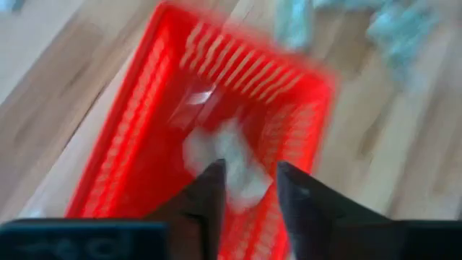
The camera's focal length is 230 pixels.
The Euclidean distance from the gripper fingertips to the red basket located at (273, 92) is 86 mm.
